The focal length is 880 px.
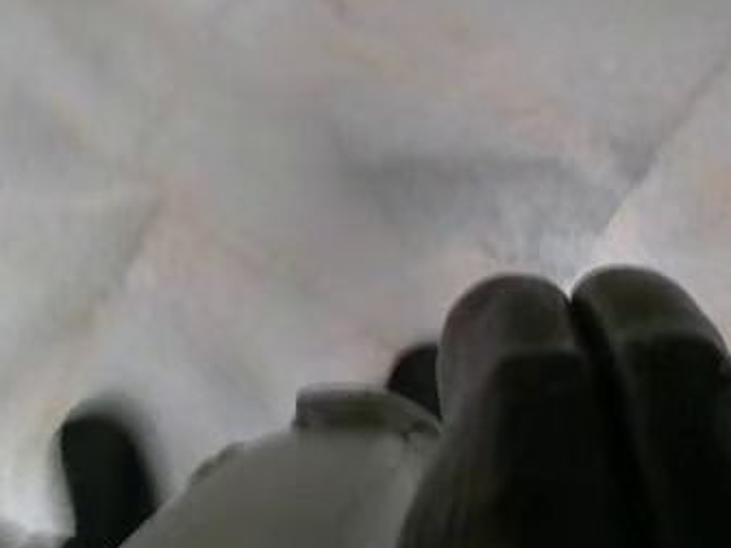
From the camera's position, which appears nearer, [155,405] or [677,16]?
[677,16]

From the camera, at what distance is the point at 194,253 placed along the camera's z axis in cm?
64.4

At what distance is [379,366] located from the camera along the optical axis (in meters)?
0.62

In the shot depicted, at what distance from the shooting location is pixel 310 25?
0.62m

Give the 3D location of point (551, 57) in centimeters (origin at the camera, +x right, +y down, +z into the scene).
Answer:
(12.8, -14.9, 59.8)

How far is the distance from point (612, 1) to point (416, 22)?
0.445 feet

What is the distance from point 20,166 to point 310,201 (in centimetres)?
21.2

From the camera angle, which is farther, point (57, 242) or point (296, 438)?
point (57, 242)

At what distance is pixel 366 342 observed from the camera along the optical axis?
0.62 m

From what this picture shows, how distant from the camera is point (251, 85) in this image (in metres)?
0.63

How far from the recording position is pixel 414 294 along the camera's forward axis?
0.61 m

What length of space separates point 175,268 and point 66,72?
15.6 centimetres

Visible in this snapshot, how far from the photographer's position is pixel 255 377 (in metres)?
0.63

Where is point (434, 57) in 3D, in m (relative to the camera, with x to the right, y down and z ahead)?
(0.048, -0.150, 0.613)

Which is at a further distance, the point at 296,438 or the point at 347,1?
the point at 347,1

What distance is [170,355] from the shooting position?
2.114 ft

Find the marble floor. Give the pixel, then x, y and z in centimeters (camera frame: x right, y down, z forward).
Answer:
[688, 14], at (22.0, -17.8, 58.2)

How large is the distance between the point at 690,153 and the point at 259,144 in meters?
0.30
